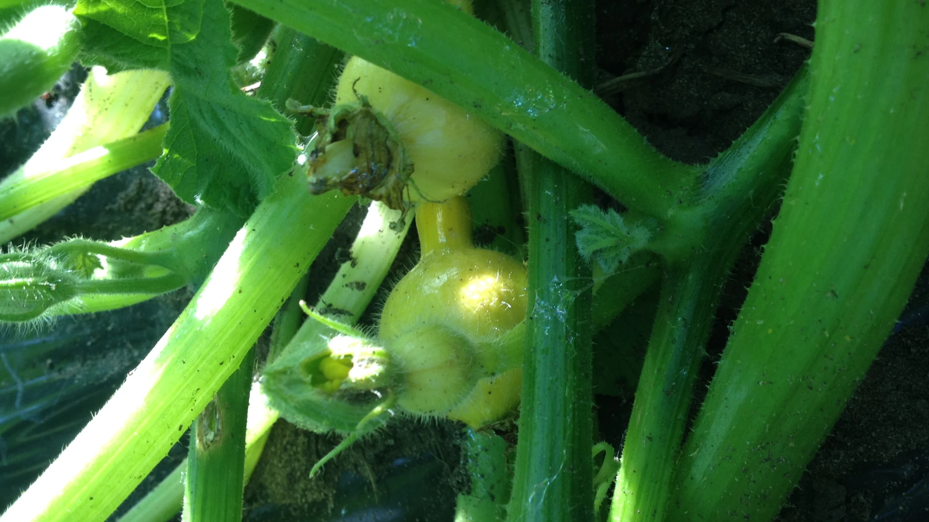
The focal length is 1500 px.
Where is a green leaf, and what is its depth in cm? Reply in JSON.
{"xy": [204, 86], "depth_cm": 37.7}
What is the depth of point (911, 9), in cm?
32.0
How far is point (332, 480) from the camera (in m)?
0.482
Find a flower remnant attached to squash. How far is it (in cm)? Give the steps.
Position in the image: (358, 155)
Edges: (287, 104), (409, 199)
Size in the image = √((409 − 287)² + (199 − 104)²) = 155 px
True size ≈ 3.7 cm
Distance = focal length × true size ÷ size in the image = 1500 × 3.7 ÷ 155 = 35.8 cm
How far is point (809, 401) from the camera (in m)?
0.350
